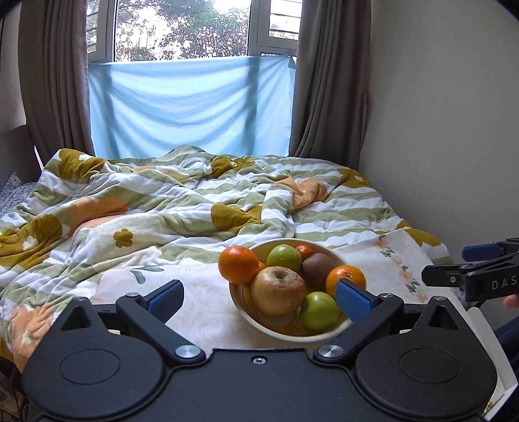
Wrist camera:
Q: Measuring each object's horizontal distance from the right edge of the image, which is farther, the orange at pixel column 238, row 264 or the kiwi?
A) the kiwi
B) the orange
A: B
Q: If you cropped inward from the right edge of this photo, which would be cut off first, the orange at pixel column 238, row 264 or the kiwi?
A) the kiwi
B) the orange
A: A
